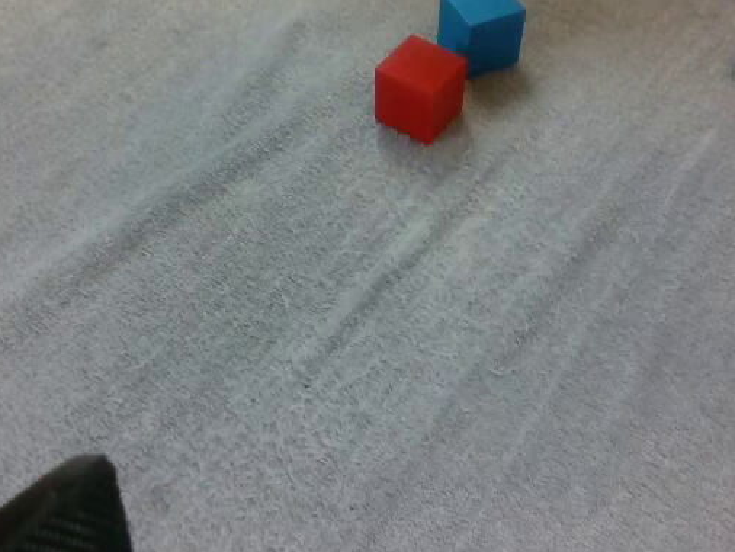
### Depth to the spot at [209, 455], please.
Approx. 400 millimetres

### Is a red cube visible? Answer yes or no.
Yes

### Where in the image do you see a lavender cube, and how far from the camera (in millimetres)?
Lavender cube not found

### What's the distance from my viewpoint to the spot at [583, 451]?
Approx. 400 millimetres

